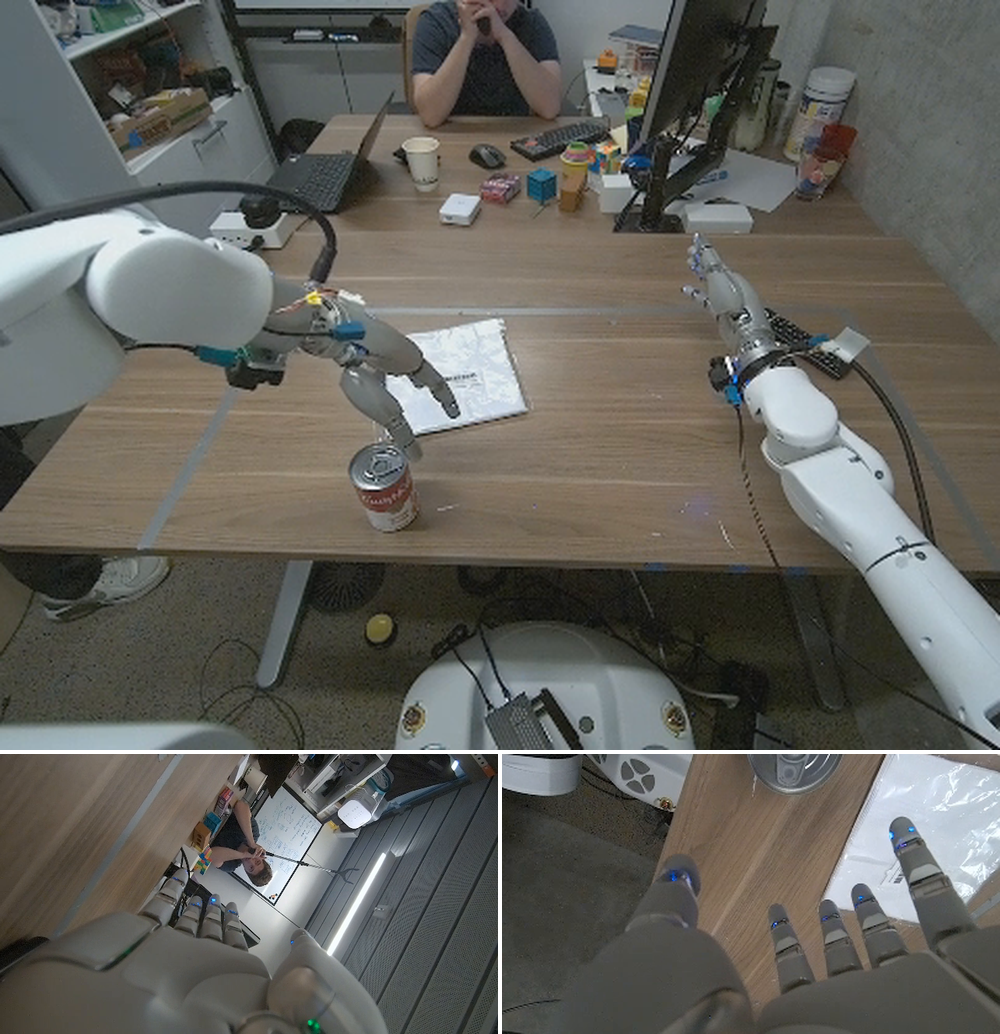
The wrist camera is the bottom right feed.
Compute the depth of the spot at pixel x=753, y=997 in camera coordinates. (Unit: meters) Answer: 0.583 m
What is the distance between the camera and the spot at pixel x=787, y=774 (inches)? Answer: 7.9 in
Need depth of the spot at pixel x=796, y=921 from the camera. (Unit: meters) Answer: 0.433 m
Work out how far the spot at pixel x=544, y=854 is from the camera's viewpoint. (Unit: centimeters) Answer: 117.7 cm
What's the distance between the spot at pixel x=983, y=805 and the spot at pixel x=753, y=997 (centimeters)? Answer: 48.9 cm
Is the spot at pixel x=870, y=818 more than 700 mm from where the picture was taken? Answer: nope
